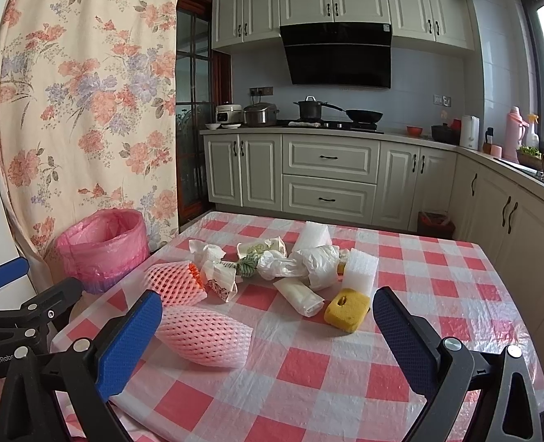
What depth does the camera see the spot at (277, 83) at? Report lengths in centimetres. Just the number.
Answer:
222.3
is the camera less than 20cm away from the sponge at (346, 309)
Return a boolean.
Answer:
False
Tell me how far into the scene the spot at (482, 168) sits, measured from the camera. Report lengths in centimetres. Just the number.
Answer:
96.8
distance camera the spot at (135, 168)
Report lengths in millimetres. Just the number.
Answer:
771
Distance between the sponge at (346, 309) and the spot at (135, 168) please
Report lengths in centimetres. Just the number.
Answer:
78.7
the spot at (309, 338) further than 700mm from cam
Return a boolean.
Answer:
False
